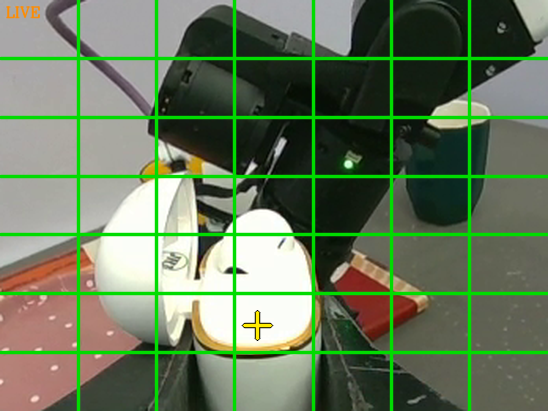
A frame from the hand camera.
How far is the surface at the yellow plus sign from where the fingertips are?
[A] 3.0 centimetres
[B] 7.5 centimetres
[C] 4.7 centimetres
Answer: [C] 4.7 centimetres
